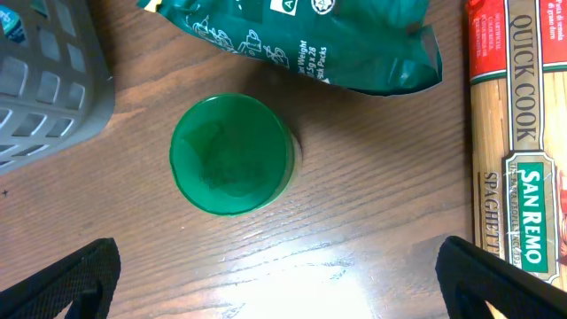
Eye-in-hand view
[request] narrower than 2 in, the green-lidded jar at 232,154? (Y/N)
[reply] N
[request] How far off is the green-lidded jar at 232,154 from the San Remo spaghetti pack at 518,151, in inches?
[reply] 6.9 in
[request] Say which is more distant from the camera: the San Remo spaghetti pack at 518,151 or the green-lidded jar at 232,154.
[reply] The San Remo spaghetti pack
